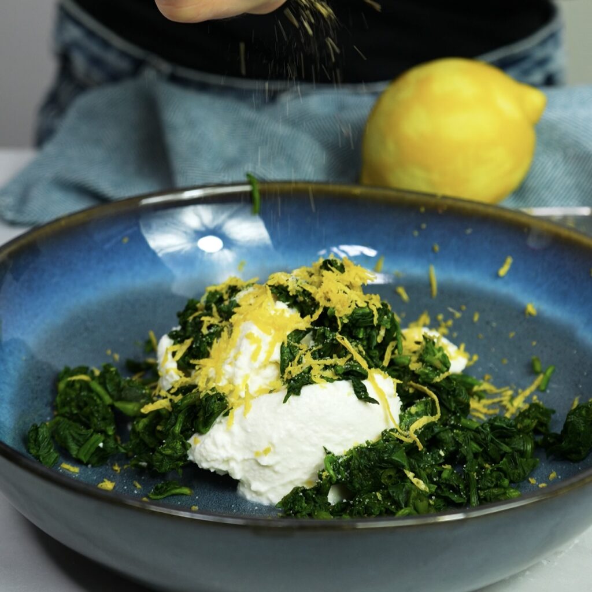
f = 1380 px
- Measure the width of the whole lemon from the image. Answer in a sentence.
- The breadth of the whole lemon is about 66 millimetres.
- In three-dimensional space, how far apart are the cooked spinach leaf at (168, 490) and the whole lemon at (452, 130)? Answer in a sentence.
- Taking depth into account, the cooked spinach leaf at (168, 490) and the whole lemon at (452, 130) are 259 millimetres apart.
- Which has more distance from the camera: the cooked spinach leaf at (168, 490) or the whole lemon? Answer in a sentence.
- Between the cooked spinach leaf at (168, 490) and the whole lemon, the one that lies farther from the camera is the whole lemon.
